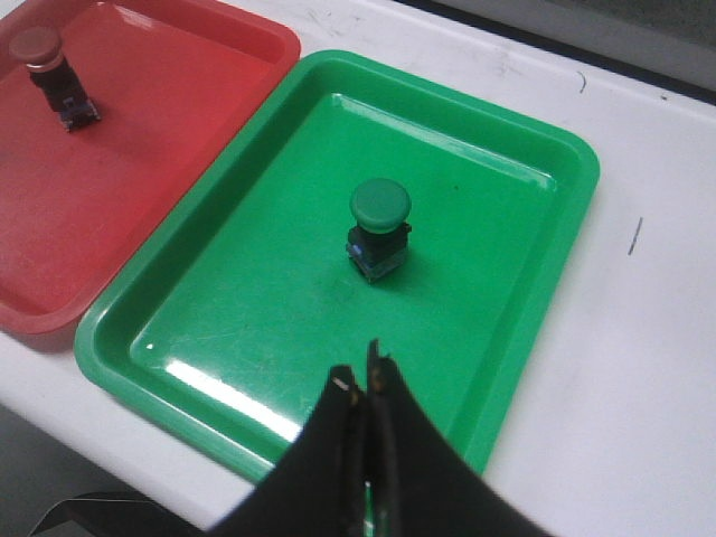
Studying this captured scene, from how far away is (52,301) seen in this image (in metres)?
0.383

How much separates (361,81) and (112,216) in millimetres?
228

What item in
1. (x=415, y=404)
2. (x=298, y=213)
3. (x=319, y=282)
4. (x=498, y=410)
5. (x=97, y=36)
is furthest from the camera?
(x=97, y=36)

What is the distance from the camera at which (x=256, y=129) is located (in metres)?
0.428

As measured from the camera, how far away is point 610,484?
1.079 feet

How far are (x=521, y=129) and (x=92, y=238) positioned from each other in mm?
335

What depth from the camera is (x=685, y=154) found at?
0.456 meters

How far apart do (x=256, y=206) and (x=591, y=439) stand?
0.919 ft

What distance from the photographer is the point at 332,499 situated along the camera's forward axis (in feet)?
0.222

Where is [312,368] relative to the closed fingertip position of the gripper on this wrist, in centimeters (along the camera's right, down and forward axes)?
(-3.1, 4.2, 24.5)

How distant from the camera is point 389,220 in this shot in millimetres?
332

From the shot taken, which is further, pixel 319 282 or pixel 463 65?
pixel 463 65

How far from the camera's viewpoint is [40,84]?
0.423 metres

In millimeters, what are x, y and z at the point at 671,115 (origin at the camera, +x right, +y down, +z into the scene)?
(272, -120, 478)

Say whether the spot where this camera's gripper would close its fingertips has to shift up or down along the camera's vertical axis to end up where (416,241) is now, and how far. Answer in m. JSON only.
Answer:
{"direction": "up", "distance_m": 0.043}

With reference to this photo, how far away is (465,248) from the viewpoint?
40.8cm

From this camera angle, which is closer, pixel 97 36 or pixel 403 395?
pixel 403 395

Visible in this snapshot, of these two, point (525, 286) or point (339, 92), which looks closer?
point (525, 286)

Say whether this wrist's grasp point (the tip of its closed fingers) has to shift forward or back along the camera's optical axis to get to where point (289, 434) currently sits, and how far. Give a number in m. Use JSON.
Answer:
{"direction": "forward", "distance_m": 0.224}

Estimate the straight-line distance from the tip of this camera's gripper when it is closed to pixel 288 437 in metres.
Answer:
0.241

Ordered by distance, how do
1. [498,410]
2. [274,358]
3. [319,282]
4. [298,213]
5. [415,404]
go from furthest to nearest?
[298,213], [319,282], [274,358], [498,410], [415,404]

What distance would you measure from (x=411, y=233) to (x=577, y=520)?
0.695 feet

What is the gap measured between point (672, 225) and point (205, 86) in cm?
39.9

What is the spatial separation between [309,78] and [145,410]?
0.943 feet

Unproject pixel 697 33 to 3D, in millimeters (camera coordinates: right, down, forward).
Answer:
(270, -175, 436)

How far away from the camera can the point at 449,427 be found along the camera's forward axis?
343 millimetres

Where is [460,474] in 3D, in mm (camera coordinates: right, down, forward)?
(14, 29, 73)
